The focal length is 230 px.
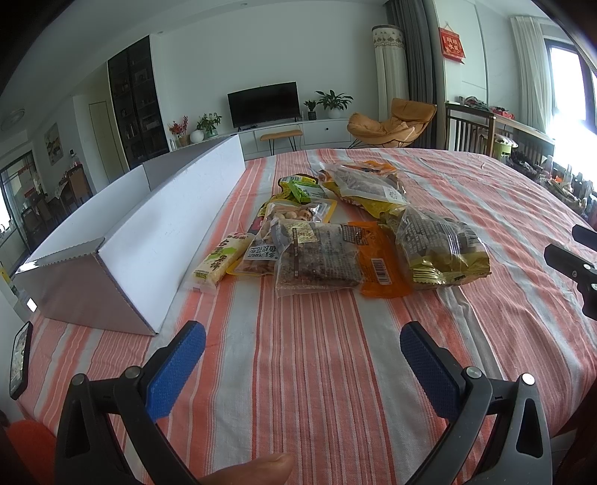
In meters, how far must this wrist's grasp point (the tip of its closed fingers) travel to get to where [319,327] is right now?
0.059

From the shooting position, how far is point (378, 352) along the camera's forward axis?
0.511 ft

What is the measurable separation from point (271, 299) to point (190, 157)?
0.503 metres

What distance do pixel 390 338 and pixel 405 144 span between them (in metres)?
2.075

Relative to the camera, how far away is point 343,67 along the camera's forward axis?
2.187m

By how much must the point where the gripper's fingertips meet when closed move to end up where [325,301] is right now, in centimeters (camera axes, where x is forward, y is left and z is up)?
(7.3, -2.2, -0.5)

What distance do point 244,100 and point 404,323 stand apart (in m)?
3.129

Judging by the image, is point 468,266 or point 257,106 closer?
point 468,266

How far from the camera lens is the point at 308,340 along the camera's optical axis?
0.568 ft

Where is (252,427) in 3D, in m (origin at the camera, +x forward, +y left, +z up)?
(0.120, 0.033, -0.114)

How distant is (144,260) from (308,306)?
16.0cm

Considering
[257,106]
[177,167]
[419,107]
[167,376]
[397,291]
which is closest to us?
[167,376]

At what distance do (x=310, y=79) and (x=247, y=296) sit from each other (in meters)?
3.095

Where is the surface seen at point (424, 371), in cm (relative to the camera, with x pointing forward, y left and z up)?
(7.9, -5.2, -4.9)

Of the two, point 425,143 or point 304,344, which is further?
point 425,143

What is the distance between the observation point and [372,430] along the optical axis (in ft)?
0.363

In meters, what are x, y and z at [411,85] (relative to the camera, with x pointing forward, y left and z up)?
(1.987, -1.339, 2.081)

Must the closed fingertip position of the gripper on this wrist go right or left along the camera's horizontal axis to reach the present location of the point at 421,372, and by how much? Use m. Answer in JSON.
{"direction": "right", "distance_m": 0.052}

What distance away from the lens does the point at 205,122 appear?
97.92 inches

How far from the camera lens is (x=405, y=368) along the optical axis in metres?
0.141

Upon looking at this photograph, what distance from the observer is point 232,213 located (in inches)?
14.38

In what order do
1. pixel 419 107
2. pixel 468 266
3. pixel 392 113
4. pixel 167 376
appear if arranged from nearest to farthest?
pixel 167 376
pixel 468 266
pixel 419 107
pixel 392 113

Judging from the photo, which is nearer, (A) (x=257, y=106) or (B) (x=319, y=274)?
(B) (x=319, y=274)

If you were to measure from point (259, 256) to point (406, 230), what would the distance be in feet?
0.484

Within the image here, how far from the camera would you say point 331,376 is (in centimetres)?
14.7

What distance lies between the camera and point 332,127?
8.225 feet

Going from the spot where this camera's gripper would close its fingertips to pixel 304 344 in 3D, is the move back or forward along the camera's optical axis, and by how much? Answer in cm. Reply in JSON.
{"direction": "forward", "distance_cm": 4.0}
